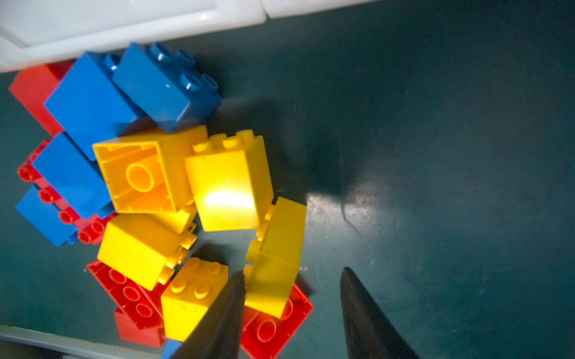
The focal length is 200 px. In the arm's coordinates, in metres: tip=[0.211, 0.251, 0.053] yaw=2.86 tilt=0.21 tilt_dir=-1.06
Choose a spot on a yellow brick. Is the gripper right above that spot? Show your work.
Yellow brick: pixel (276, 249)
Spot straight below the gripper: (285, 284)
Offset right in the image ≈ -0.005 m
Offset up in the image ≈ 0.013 m
Image right, in the arm's axes = (cos(yaw), sin(yaw)) = (cos(2.86), sin(2.86)) = (-0.961, 0.278)
Image up, in the arm's axes = (-sin(yaw), cos(yaw)) = (-0.278, -0.961)
Move = offset right × image right + offset up × image up = -0.005 × (-0.961, 0.278) + 0.013 × (-0.278, -0.961) = (0.001, -0.014) m
Goal = tip + move = (0.211, 0.251) + (0.001, -0.014) = (0.212, 0.237) m
Length of the move = √(0.001² + (-0.014)²) = 0.014 m
Lined up (within 0.02 m)? 0.014 < 0.02, so yes
